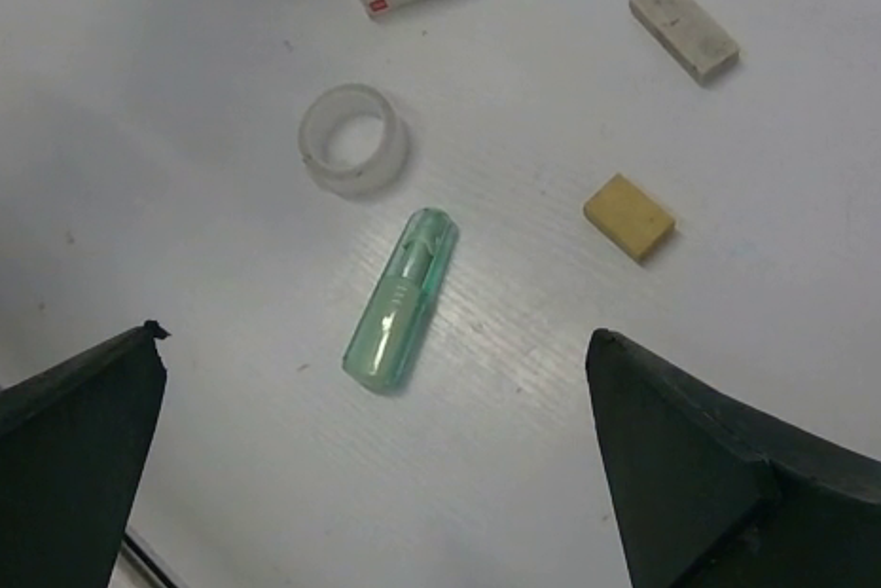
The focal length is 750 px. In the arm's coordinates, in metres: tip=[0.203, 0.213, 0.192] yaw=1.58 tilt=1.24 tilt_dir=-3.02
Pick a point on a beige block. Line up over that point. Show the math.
Beige block: pixel (622, 211)
Spot straight below the gripper: (519, 441)
Error right in the picture ≈ 0.050 m
Error up in the picture ≈ 0.092 m
Picture right, in the arm's axes = (cos(yaw), sin(yaw)) = (cos(1.58), sin(1.58)) = (-0.009, 1.000)
Picture up, in the arm's axes = (-sin(yaw), cos(yaw)) = (-1.000, -0.009)
Move = error right × picture right + error up × picture up = 0.050 × (-0.009, 1.000) + 0.092 × (-1.000, -0.009) = (-0.092, 0.049) m
Target = tip + move = (0.203, 0.213) + (-0.092, 0.049) = (0.111, 0.262) m
Length of the move = √((-0.092)² + 0.049²) = 0.104 m
Lined up to begin with (within 0.02 m)? 0.104 ≥ 0.02, so no
